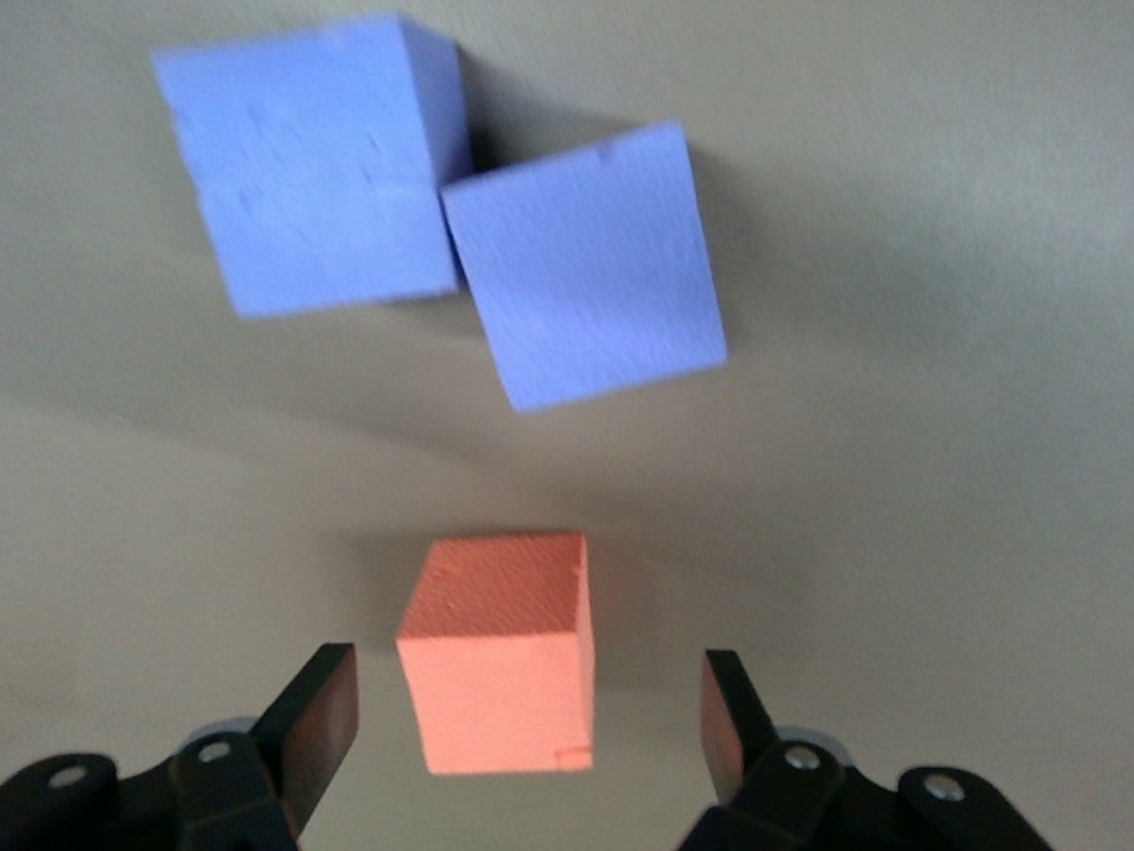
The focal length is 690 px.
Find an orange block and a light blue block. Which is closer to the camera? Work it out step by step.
Orange block: at (493, 637), depth ≈ 22.2 cm
Light blue block: at (580, 243), depth ≈ 16.8 cm
Depths: 16.8 < 22.2
Closer: light blue block
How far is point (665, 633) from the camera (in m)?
0.291
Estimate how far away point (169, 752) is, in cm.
33.2
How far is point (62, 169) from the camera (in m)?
0.221
